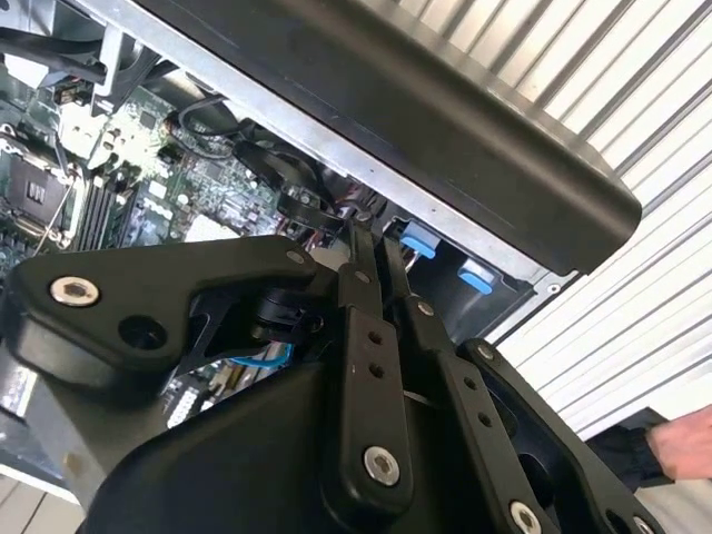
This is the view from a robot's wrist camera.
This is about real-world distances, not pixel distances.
Straight-line distance, the spot at pixel <180, 230> to the spot at pixel <547, 316>?
approx 13 inches
Straight-line distance, the spot at pixel <115, 193> to the spot at pixel <32, 124>?
approx 3 inches
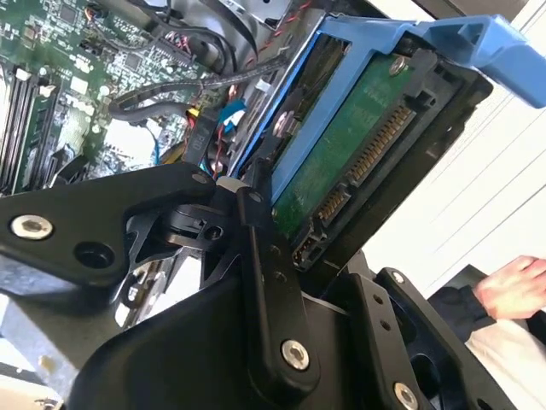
Straight-line distance, the spot at pixel <386, 168> to the spot at pixel <67, 264>?
approx 3 inches
Straight-line distance, the spot at pixel <538, 264> to the spot at pixel <294, 177>?
approx 24 inches
